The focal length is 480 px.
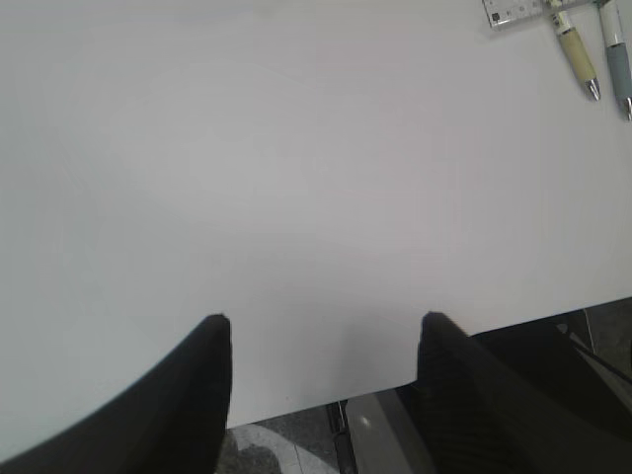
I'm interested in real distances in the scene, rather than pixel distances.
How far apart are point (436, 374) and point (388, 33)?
0.991 ft

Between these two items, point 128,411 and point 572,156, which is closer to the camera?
point 128,411

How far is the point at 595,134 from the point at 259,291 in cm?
27.2

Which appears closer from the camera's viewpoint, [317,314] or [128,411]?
[128,411]

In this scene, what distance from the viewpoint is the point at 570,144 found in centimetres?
36.0

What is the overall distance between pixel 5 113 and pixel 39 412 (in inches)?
8.30

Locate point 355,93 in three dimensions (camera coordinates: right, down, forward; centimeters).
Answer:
(2.8, -9.2, 35.2)

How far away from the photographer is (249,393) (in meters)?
0.351

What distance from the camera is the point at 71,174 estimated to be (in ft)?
1.125

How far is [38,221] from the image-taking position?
34.2cm

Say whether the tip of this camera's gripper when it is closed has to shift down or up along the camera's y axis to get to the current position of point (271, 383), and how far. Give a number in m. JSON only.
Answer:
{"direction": "down", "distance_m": 0.086}

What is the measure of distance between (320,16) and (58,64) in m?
0.187

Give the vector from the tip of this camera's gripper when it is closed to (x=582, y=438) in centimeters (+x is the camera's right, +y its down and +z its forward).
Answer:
(3.5, -0.1, -5.2)

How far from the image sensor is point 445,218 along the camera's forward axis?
0.356m

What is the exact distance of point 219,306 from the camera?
13.74 inches

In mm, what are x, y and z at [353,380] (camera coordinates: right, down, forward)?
(26, 117, 354)

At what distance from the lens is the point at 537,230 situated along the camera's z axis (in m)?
0.359

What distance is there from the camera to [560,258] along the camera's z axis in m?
0.361

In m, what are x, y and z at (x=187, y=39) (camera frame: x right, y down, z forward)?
(-0.092, -0.128, 0.346)

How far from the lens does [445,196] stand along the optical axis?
35.6 centimetres

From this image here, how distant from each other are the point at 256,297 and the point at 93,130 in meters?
0.164

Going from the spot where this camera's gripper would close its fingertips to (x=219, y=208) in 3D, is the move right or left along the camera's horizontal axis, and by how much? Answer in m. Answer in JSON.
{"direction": "left", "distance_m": 0.072}

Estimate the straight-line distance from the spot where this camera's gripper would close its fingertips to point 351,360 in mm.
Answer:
245

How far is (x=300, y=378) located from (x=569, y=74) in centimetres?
29.6

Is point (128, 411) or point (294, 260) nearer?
point (128, 411)
